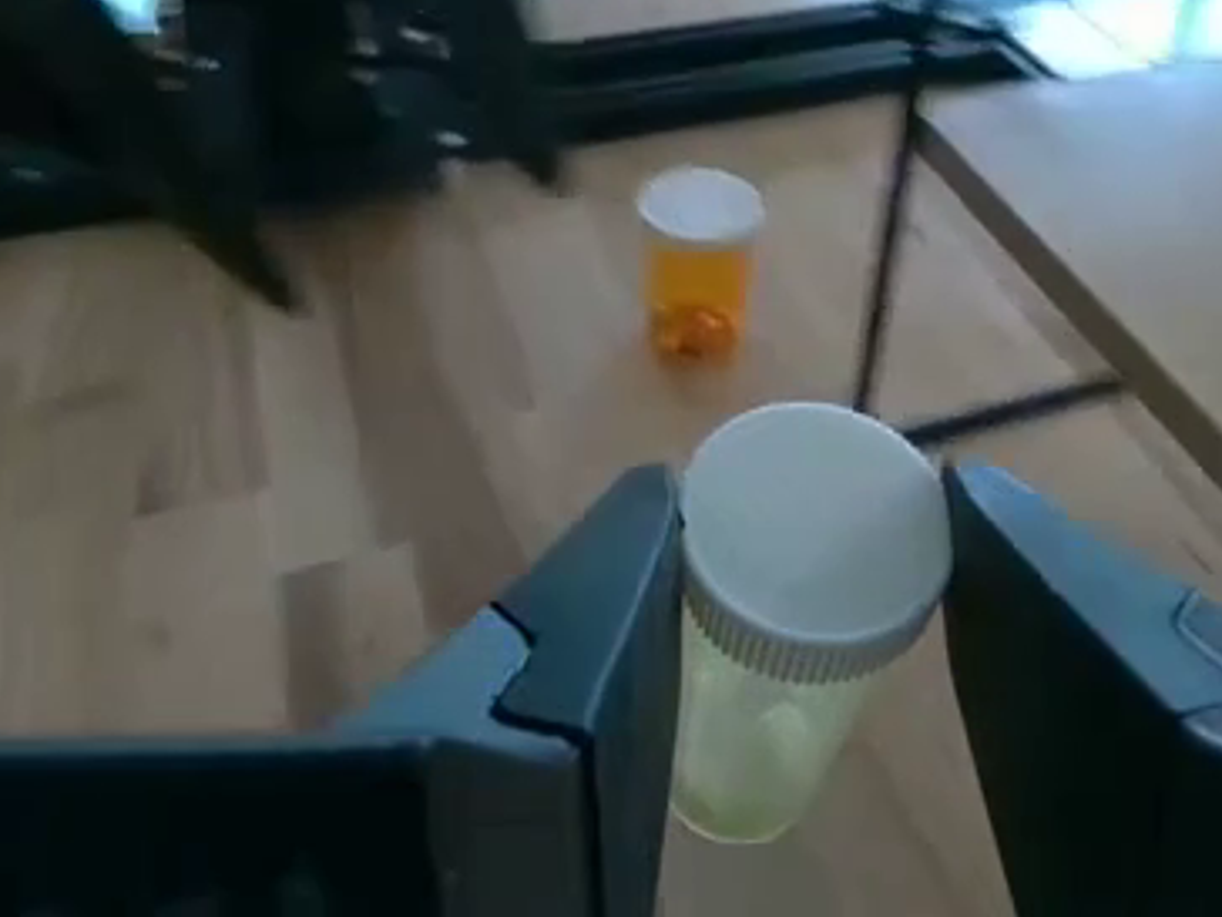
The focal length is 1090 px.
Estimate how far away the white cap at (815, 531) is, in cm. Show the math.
True span ≈ 2.6 cm
Edges: (815, 404), (815, 680)
Apparent span = 680 − 404 = 276 px
Distance = focal length × true span / apparent span = 1090 × 2.6 / 276 = 10.3 cm
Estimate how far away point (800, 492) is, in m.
0.101
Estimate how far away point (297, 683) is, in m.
0.328
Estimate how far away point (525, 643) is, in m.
0.069
